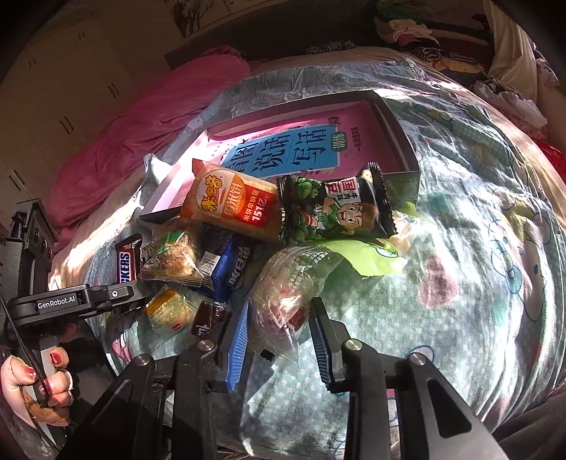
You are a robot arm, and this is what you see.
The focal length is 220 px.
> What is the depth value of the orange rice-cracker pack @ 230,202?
14.6 cm
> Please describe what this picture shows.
Several packaged snacks lie on a patterned bedspread in front of a shallow box with a pink interior, with black robotic grippers in the foreground and a hand at the left edge.
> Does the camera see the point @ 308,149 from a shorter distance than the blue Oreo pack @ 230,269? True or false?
false
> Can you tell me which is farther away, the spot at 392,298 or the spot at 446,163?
the spot at 446,163
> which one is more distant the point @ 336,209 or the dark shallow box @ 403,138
the dark shallow box
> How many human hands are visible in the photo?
One hand
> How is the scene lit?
The middle of the bed is brightly lit, while the edges and background are considerably darker.
